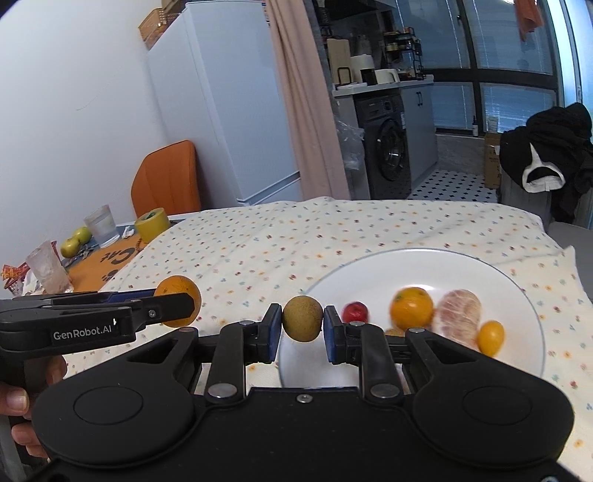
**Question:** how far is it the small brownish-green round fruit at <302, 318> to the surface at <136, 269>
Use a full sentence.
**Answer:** The small brownish-green round fruit at <302, 318> and the surface at <136, 269> are 406 mm apart.

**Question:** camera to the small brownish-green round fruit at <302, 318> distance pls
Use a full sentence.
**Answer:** From the look of it, the small brownish-green round fruit at <302, 318> is 127 mm from the camera.

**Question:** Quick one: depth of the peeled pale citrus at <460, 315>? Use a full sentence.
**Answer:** The camera is separated from the peeled pale citrus at <460, 315> by 196 mm.

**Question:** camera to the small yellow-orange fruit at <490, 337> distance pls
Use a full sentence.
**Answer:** The small yellow-orange fruit at <490, 337> appears at a camera distance of 168 mm.

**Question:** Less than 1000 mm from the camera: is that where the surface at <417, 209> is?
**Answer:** Yep

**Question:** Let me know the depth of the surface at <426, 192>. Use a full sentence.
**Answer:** The photo places the surface at <426, 192> at a depth of 2052 mm.

